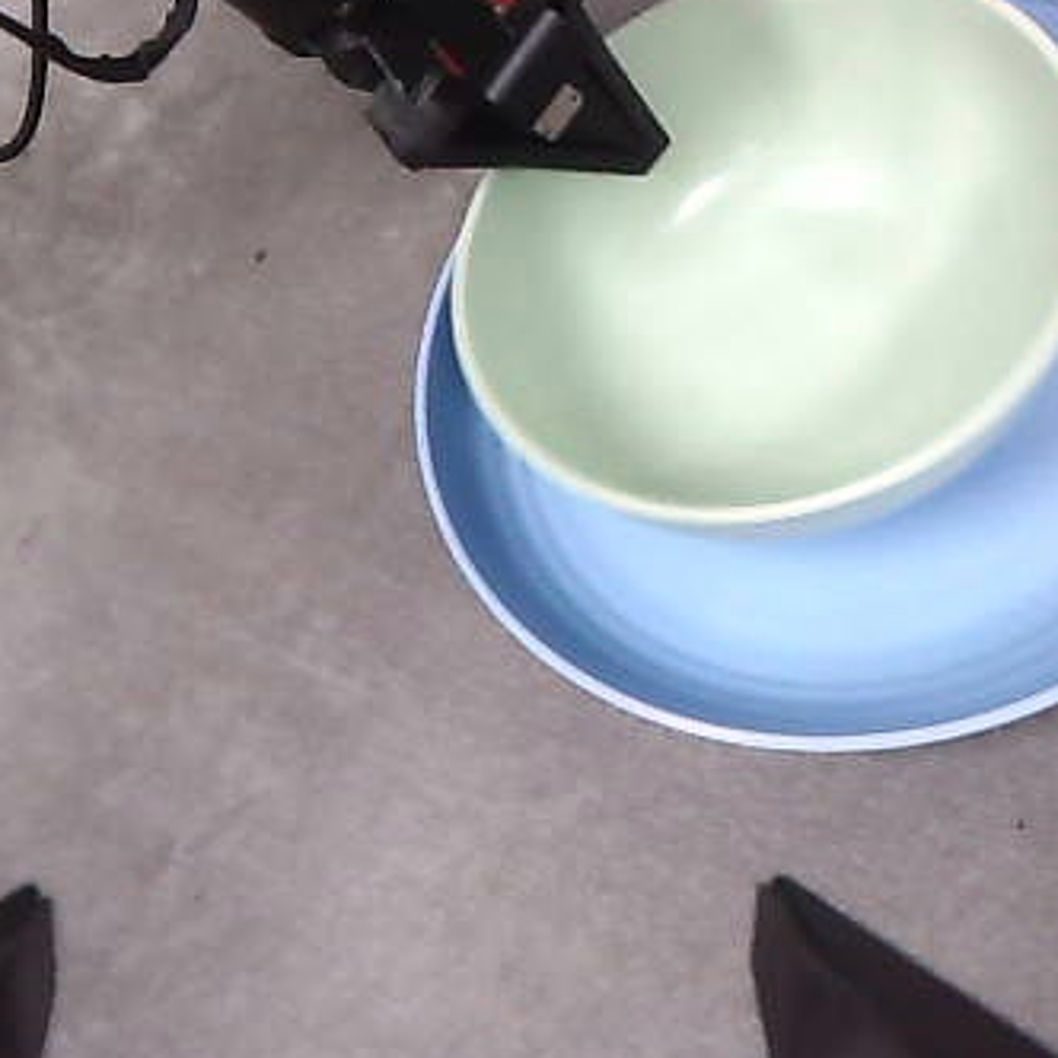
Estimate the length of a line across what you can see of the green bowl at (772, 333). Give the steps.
Actual size ~ 13.4 cm
Opposite edges: (578, 490), (1009, 7)
Size in pixels = sqrt((1009 - 578)**2 + (490 - 7)**2) = 647 px
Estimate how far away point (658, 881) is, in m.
0.325
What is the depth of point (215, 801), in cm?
37.2
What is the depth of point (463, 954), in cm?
33.4
